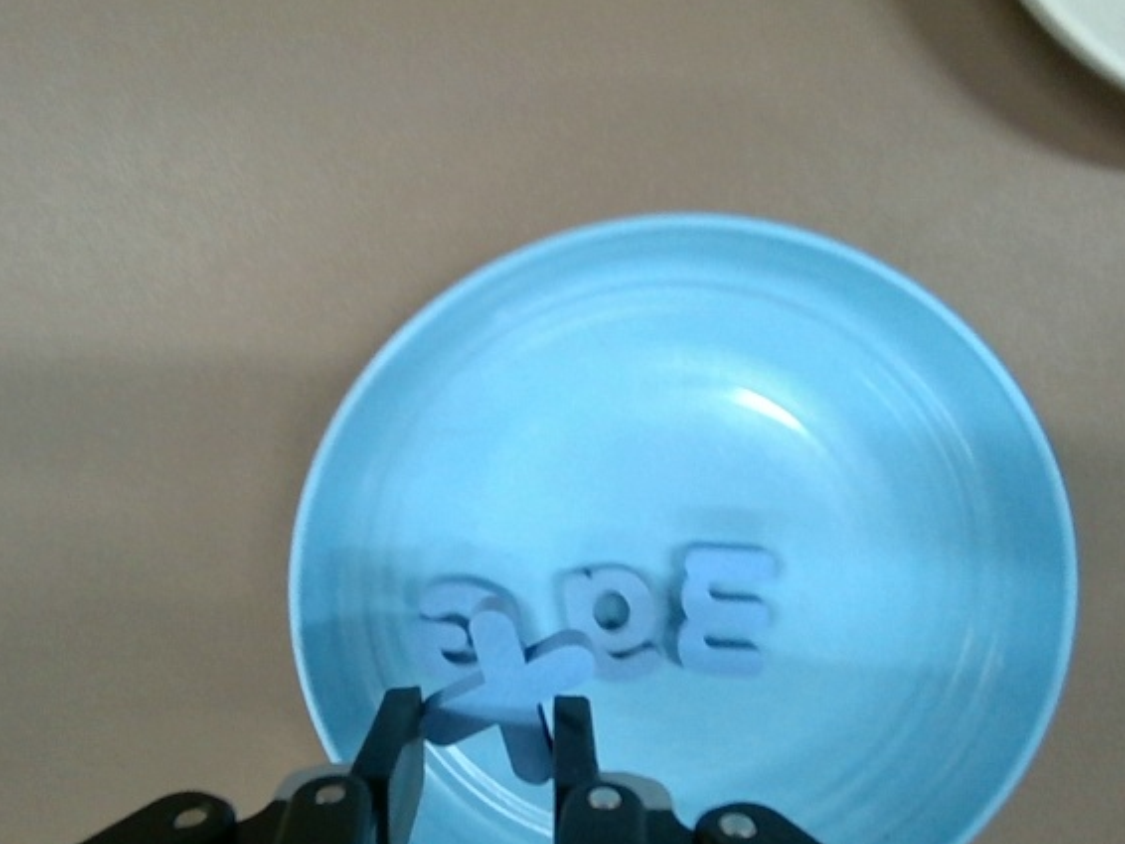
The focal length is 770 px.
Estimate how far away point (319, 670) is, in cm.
20.2
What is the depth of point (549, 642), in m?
0.154
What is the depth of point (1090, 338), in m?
0.204
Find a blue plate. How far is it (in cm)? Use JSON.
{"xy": [698, 449], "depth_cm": 20.8}
